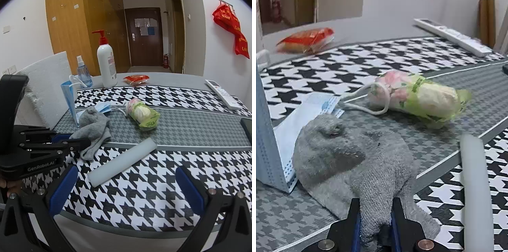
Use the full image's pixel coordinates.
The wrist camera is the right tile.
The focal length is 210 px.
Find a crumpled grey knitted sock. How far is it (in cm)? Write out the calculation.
Location: (354, 163)
Endpoints: (332, 213), (409, 148)
Span in pixels = √((409 - 332)² + (213 - 148)²) = 101 px
Real span ≈ 6.5 cm
Depth = focal length × real span / span in pixels = 210 × 6.5 / 101 = 13.5 cm
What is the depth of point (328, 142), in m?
0.123
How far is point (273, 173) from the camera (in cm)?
12.4
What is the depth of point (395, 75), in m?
0.178
